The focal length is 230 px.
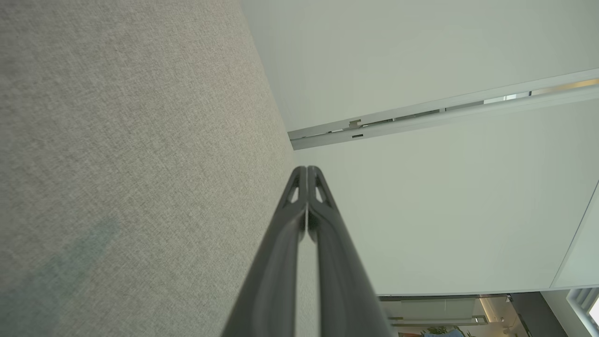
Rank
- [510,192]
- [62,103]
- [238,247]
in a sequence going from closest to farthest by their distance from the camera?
1. [62,103]
2. [238,247]
3. [510,192]

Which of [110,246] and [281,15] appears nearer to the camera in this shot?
[110,246]

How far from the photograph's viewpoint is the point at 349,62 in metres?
0.631

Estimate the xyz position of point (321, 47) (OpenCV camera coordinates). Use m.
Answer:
(0.055, -0.307, 0.620)

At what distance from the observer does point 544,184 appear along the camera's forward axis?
73.3cm

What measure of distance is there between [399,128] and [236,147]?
601 mm

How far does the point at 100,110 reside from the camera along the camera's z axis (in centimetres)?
13.4

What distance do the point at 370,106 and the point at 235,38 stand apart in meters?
0.483

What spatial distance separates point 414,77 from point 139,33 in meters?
0.651

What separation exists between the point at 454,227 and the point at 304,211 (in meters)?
1.045

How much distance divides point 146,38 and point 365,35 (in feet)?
1.830

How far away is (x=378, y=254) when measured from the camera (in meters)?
1.038

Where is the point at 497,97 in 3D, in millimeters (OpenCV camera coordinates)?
(550, -174, 623)

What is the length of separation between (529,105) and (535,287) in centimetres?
95.2

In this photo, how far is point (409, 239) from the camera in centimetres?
96.3

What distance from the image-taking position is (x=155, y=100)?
6.75 inches

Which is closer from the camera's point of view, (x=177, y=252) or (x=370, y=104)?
(x=177, y=252)

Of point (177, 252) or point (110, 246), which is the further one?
point (177, 252)

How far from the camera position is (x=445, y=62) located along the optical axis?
1.960 feet

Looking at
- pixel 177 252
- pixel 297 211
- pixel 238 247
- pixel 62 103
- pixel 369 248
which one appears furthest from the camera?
pixel 369 248

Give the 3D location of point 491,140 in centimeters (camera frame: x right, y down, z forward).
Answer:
(58.7, -5.8, 68.9)

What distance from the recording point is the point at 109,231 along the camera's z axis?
0.426 feet

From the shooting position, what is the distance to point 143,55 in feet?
0.549
